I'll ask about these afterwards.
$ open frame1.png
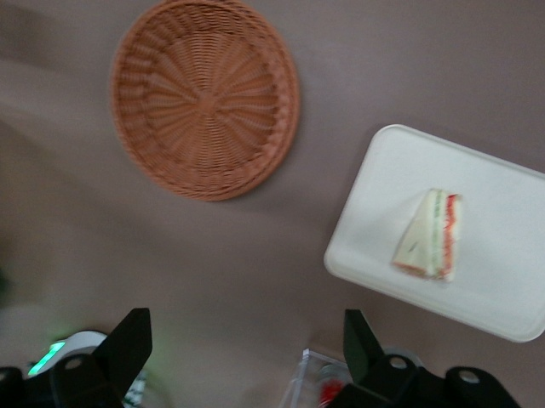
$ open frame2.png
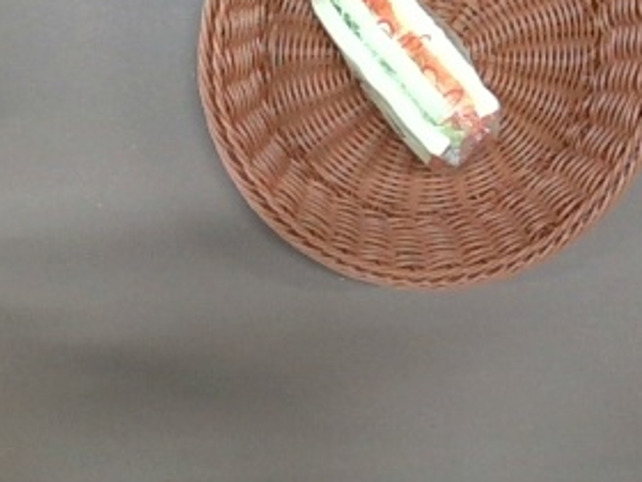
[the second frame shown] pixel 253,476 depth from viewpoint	679 mm
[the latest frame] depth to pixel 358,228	605 mm
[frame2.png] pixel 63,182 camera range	617 mm
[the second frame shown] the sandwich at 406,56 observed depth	515 mm
